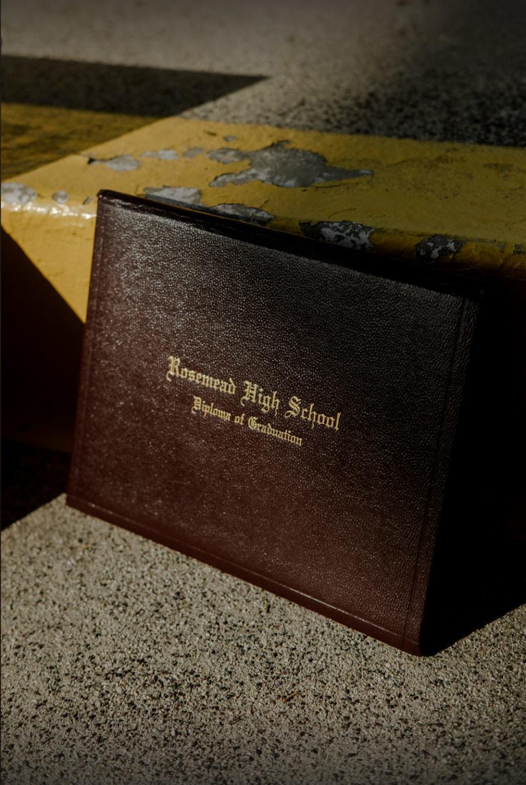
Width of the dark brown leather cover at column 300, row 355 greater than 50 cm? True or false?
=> false
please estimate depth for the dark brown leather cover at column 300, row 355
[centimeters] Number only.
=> 59.8
